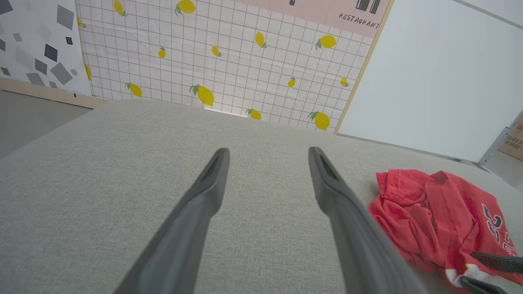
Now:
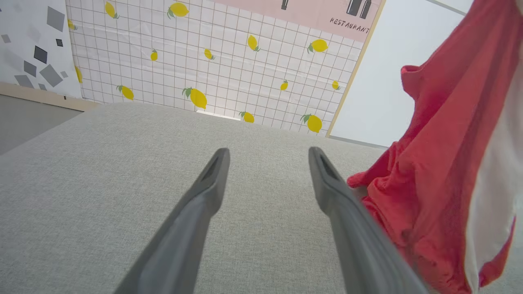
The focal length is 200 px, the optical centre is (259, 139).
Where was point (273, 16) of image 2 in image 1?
[281, 12]
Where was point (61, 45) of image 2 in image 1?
[71, 43]
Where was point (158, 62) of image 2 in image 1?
[166, 59]
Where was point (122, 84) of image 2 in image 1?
[130, 81]
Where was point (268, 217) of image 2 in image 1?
[279, 214]
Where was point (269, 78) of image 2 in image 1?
[276, 75]
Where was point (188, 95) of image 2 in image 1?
[195, 93]
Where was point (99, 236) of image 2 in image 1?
[112, 231]
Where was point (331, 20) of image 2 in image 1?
[340, 15]
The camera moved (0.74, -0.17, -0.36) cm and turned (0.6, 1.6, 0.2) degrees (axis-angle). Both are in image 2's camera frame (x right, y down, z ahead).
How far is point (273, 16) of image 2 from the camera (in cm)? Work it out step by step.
Match in image 1: (281, 12)
Lens distortion: small
Without the rotation = (281, 12) rotated by (-0.6, -1.6, -0.2) degrees = (275, 15)
Parallax in x = 275 − 273 = 2 px, too small to triangulate
Estimated depth ≈ 79.4 cm
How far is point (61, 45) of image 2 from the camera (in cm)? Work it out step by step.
Match in image 1: (71, 43)
Lens distortion: too large to triangulate
Estimated depth ≈ 83.4 cm
